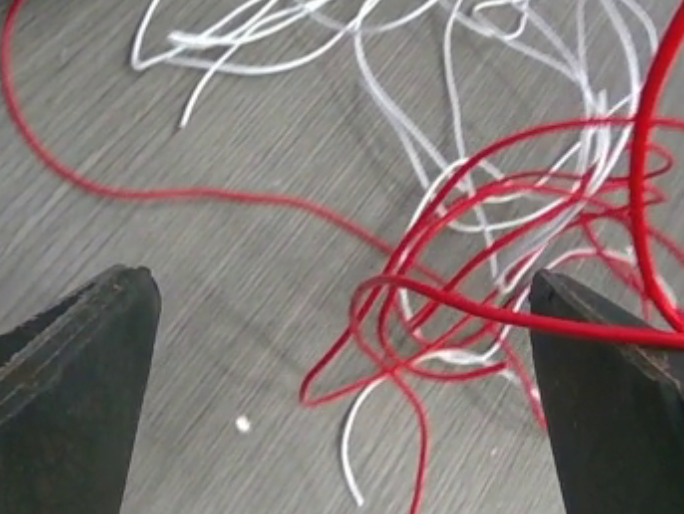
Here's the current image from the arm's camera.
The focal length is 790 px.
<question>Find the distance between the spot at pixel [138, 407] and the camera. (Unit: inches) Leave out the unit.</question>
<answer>5.5</answer>
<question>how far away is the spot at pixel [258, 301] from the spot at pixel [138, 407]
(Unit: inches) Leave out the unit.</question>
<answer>4.9</answer>
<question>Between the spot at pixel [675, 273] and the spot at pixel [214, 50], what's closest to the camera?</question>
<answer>spot at pixel [214, 50]</answer>
